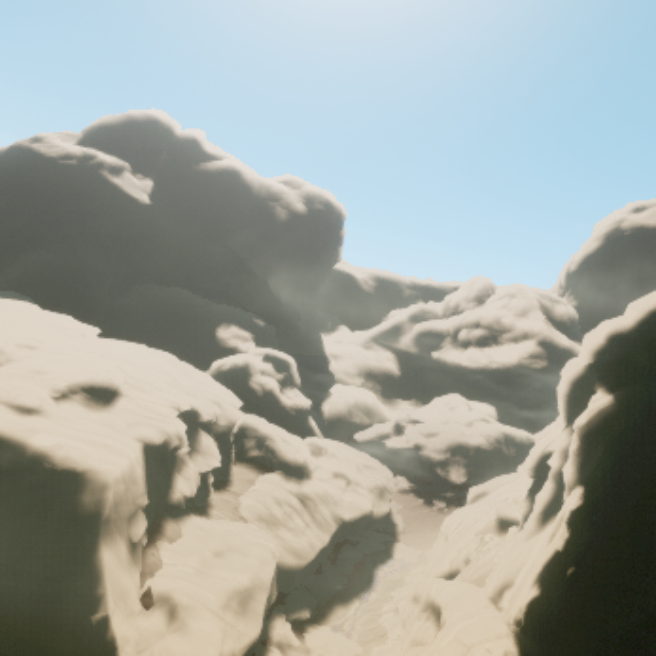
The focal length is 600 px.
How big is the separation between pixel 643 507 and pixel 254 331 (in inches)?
1758

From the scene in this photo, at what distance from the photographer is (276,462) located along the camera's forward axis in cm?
3950

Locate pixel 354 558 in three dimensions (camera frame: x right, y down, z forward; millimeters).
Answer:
(1866, 14008, 38087)

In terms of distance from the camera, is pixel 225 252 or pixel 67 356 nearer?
pixel 67 356

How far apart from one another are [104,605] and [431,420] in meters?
42.6

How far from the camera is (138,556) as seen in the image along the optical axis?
995 inches

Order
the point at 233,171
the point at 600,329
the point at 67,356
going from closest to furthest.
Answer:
1. the point at 600,329
2. the point at 67,356
3. the point at 233,171

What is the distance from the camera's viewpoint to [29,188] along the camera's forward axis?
6016 centimetres

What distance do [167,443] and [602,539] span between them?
63.3ft

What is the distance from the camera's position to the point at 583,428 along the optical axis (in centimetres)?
1994

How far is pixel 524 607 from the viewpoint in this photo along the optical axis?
20012mm

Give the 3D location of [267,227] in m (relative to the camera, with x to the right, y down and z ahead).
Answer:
(-7.01, -12.49, 75.35)

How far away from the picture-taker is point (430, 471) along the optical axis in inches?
2130

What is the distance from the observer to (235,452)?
4024cm

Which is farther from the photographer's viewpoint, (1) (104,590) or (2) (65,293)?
(2) (65,293)

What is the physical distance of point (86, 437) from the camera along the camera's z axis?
26.1 m

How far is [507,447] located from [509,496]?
72.9ft

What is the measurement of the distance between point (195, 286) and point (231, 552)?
145ft

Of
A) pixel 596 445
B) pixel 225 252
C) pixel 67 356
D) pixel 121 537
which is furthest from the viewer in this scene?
pixel 225 252

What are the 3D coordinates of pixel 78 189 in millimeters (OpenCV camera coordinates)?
(-23431, -13440, 61024)

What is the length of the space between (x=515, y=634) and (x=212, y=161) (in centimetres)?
6941

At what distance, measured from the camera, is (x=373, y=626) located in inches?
1263

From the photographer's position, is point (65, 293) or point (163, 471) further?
point (65, 293)
